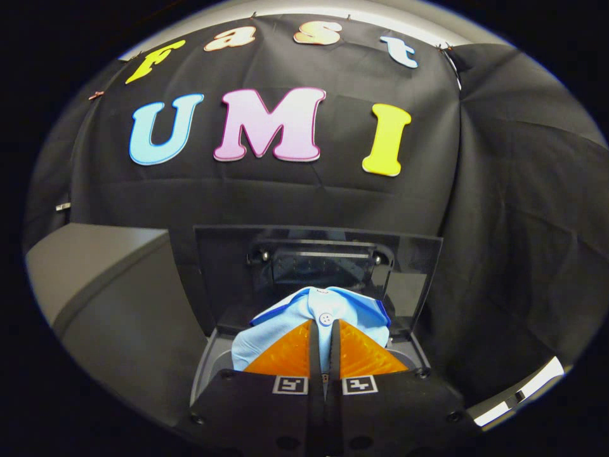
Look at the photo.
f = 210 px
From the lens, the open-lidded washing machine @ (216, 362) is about 0.255 metres away.
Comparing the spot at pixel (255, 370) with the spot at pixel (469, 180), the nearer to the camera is the spot at pixel (255, 370).
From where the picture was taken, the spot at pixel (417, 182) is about 0.674 metres away.
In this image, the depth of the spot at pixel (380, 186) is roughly 0.676 metres.
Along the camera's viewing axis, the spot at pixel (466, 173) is 0.593 metres out.
